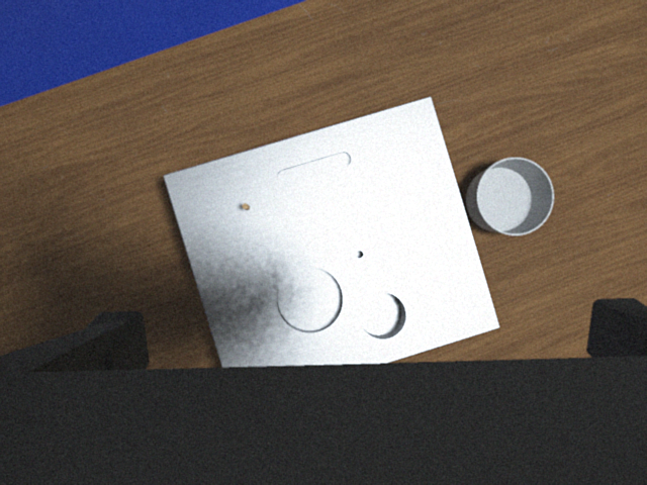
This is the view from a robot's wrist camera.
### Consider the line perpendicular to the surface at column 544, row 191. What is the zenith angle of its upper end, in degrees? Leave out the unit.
85

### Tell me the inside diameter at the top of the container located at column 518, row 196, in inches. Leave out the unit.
2.2

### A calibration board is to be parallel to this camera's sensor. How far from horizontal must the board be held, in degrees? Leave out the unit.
2

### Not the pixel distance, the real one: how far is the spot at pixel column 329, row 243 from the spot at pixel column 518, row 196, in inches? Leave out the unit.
6.4

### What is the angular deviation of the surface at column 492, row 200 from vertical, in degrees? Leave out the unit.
90

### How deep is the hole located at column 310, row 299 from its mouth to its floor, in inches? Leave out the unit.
0.4

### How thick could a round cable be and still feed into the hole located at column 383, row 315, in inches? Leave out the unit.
1.3

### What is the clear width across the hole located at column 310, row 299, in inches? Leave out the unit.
1.8

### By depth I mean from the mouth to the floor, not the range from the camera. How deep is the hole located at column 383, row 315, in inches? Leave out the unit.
0.7

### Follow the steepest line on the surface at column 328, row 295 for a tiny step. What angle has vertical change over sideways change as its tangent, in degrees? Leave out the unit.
0

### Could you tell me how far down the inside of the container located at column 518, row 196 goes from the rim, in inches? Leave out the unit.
1.2

